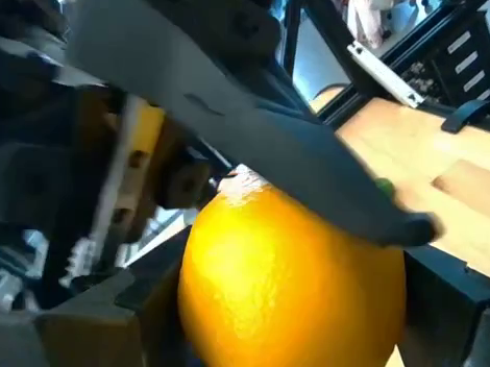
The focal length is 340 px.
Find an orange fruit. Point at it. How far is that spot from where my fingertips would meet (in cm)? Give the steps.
Where the fingertips would meet: at (292, 242), depth ≈ 11.0 cm
Orange fruit: at (292, 288), depth ≈ 6.1 cm
Ahead = object depth - fingertip depth = 6.1 - 11.0 = -4.9 cm
Right of the fingertips ≈ -0.4 cm
Down from the fingertips ≈ 0.0 cm
Total distance = √(ahead² + right² + down²) = √((-4.9)² + (-0.4)² + 0.0²) = 4.9 cm
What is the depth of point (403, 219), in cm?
6.3
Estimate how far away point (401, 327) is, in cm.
7.3
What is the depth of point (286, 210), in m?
0.068
